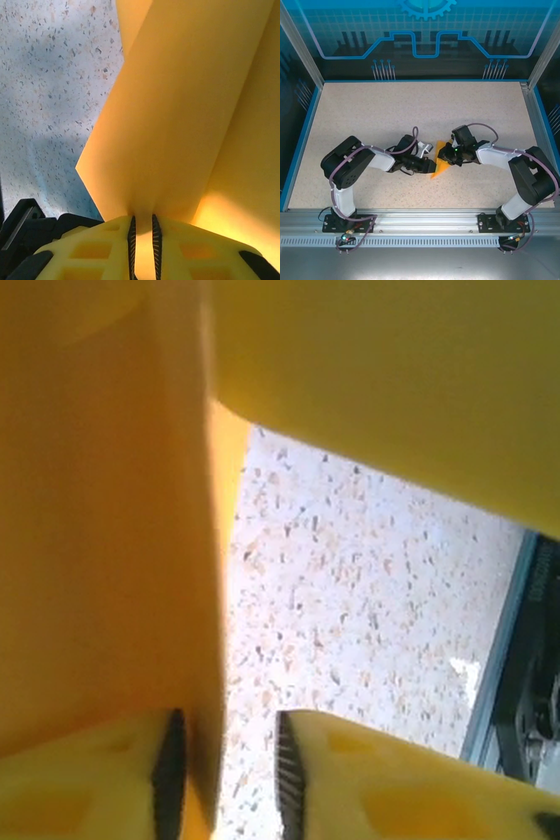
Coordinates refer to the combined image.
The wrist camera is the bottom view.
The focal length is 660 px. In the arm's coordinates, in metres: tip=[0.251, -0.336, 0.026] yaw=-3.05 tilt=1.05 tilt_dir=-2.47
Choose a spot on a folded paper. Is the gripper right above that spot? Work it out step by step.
Folded paper: at (52, 502)
Going straight down, the gripper lands at: (199, 734)
Gap right in the image ≈ -0.021 m
Gap up in the image ≈ 0.033 m
Image right, in the arm's axes = (cos(yaw), sin(yaw)) = (cos(-3.05), sin(-3.05)) = (-0.996, -0.091)
Image up, in the arm's axes = (-sin(yaw), cos(yaw)) = (0.091, -0.996)
Move = gap right · image right + gap up · image up = -0.021 · (-0.996, -0.091) + 0.033 · (0.091, -0.996) = (0.024, -0.031) m
Target = tip + move = (0.251, -0.336) + (0.024, -0.031) = (0.275, -0.367) m
Distance to move = √(0.024² + (-0.031)²) = 0.039 m
Lined up (within 0.02 m)? 0.039 ≥ 0.02, so no
